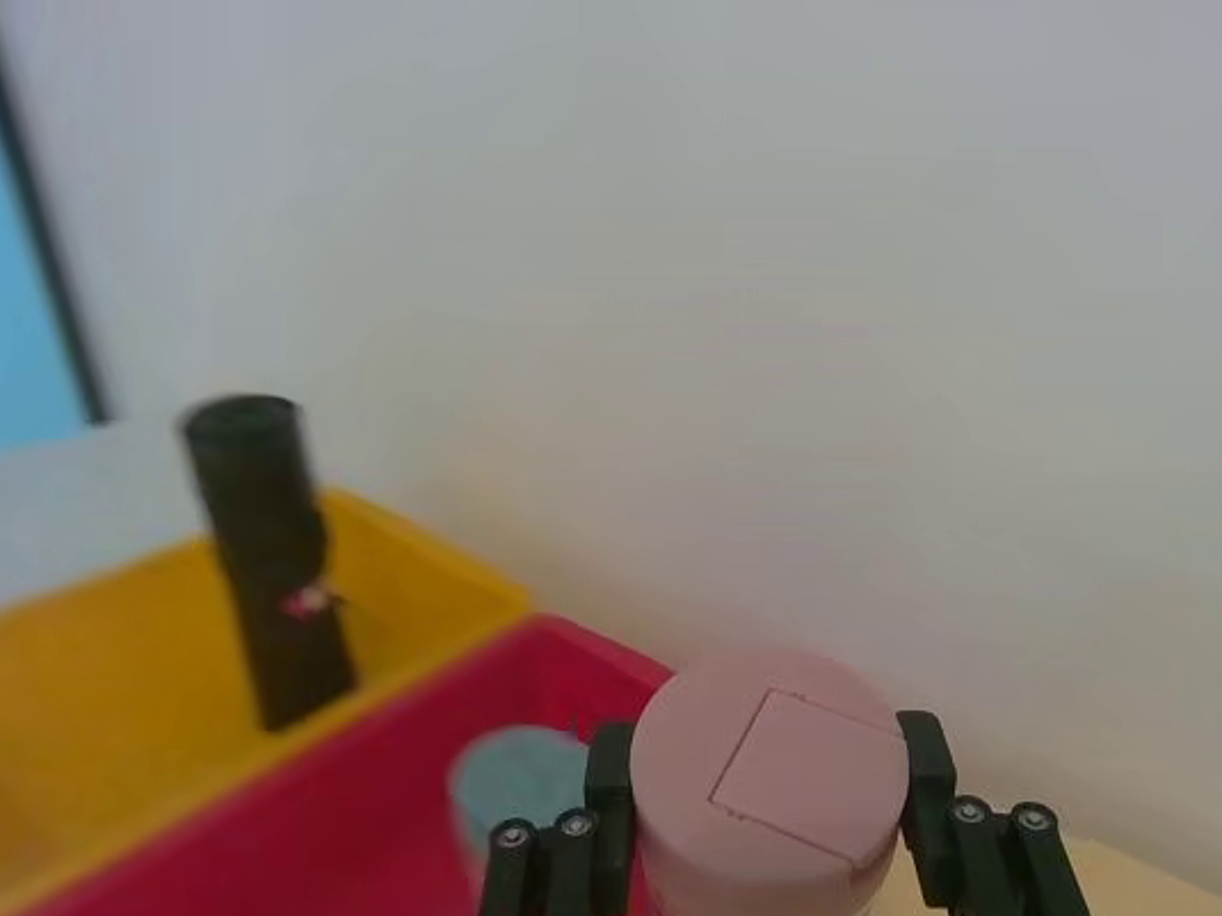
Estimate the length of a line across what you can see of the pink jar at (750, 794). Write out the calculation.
Actual size ~ 4.6 cm
Edges: (633, 794), (905, 794)
Size in the image = 905 - 633 = 272 px
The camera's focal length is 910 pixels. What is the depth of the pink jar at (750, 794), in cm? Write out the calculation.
Distance from the camera = focal length * actual size / size in the image = 910 * 4.6 / 272 = 15.4 cm
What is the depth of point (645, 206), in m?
0.387
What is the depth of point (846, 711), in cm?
16.2
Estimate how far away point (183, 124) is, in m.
0.584
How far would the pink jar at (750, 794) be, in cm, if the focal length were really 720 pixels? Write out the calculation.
Distance from the camera = focal length * actual size / size in the image = 720 * 4.6 / 272 = 12.2 cm
